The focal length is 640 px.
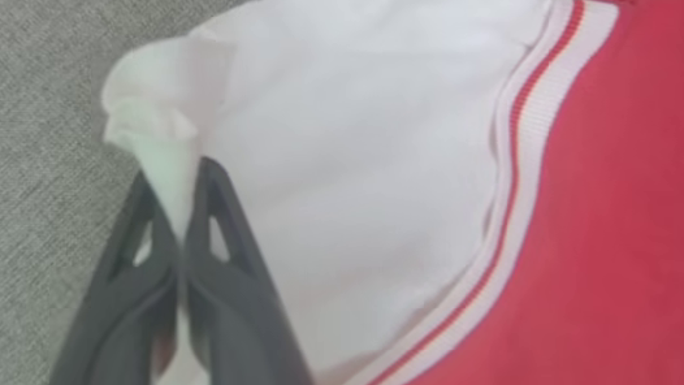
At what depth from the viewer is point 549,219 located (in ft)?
0.618

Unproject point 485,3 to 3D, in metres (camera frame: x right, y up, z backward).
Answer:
(0.040, 0.054, -0.185)

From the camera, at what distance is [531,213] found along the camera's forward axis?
188mm

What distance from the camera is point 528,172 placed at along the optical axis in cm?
18.8

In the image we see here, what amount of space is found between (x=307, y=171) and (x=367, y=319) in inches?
1.66

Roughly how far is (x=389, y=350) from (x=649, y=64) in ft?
0.353

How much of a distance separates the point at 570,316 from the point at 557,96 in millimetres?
60

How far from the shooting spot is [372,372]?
0.582ft

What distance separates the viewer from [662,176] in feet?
0.633

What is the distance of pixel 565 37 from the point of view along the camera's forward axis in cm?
18.9

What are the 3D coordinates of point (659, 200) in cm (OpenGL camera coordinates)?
(8.5, -0.1, -19.3)

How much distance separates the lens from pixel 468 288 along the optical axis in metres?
0.184

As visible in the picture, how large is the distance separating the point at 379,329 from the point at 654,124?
9.6cm

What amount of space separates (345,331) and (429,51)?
0.080 m

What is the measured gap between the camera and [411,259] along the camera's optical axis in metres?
0.181

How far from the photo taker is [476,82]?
18.5cm

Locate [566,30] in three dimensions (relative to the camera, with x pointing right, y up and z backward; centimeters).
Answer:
(6.2, 4.6, -18.9)
